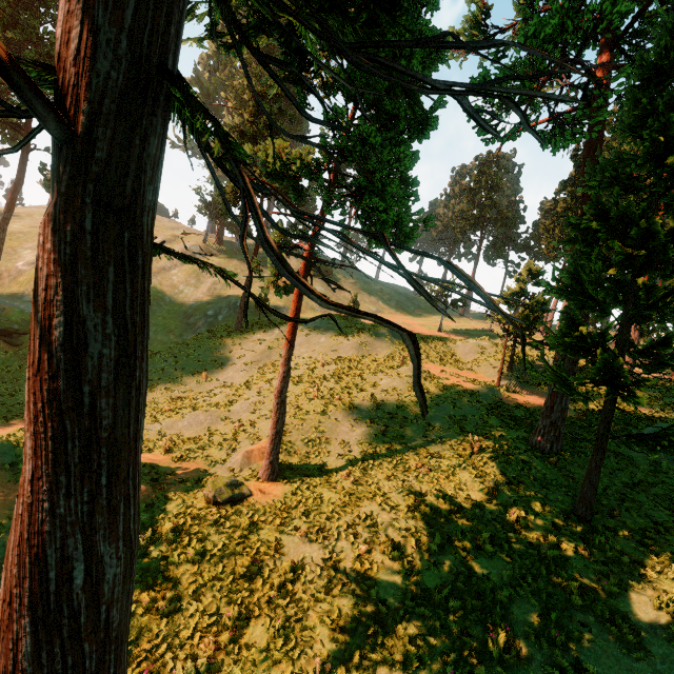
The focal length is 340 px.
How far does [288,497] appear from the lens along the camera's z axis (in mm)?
14055

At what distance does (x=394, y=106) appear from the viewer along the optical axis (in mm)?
12664

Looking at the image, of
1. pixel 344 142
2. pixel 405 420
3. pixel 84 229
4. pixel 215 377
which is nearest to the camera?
pixel 84 229

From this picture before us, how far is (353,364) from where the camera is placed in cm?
2645

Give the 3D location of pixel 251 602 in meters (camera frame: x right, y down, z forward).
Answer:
(-2.55, 7.91, 10.02)

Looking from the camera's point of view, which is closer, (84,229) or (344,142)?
(84,229)

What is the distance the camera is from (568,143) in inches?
514

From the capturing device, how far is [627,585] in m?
9.00

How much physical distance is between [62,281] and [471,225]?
210ft

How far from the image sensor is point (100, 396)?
14.5 ft

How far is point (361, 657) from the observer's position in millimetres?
8234

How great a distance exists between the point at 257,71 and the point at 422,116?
182ft

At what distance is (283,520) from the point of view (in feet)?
42.0

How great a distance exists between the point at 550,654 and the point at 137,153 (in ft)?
42.0

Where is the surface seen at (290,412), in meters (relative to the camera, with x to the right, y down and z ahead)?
(-2.79, 4.48, 20.05)

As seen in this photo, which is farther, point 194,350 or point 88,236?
point 194,350

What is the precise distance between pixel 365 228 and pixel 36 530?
15736mm

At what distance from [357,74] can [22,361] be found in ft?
111

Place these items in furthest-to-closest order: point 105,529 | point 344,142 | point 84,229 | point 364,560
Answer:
point 344,142 → point 364,560 → point 105,529 → point 84,229

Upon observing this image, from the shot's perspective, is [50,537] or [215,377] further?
[215,377]

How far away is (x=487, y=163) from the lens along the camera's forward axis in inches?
2362

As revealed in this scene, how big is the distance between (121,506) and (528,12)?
759 inches

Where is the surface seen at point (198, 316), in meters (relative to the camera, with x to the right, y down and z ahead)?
(-16.13, -2.39, 39.25)
